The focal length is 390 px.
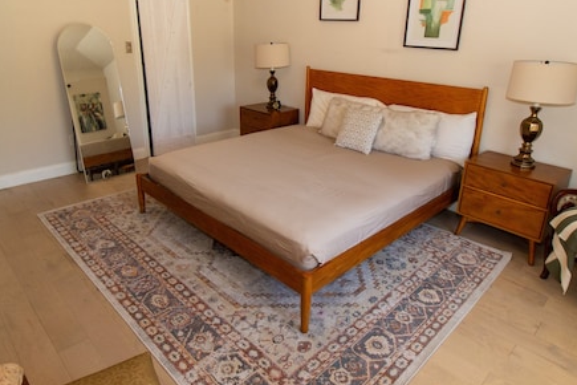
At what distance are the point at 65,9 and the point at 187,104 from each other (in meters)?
1.73

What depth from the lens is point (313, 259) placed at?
202 cm

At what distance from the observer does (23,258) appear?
9.08ft

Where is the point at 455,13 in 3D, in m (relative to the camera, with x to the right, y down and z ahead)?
(1.39, -1.48, 3.07)

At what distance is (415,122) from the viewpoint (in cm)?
314

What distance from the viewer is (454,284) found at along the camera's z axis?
254 cm

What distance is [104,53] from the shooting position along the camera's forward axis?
406cm

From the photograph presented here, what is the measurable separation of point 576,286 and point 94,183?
4.19 meters

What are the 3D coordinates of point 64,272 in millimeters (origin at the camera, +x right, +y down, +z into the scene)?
(-1482, 522, 2617)

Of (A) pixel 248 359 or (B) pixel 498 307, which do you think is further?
(B) pixel 498 307

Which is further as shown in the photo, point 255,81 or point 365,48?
point 255,81

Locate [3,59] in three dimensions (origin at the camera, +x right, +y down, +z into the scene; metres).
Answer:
(-2.66, -1.25, 3.53)

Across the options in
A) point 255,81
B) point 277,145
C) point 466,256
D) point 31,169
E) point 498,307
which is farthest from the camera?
point 255,81

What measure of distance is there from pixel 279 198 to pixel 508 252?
1.83 m

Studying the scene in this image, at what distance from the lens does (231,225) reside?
2442 millimetres

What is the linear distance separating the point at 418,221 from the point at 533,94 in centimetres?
112

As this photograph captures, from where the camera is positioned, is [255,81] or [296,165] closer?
[296,165]

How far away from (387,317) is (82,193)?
10.0ft

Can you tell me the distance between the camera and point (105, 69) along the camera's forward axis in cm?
412

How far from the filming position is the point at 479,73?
310 centimetres

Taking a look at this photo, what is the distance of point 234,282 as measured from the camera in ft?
8.31

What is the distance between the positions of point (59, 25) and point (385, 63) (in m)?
3.26

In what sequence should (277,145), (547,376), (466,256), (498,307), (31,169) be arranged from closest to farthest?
(547,376), (498,307), (466,256), (277,145), (31,169)
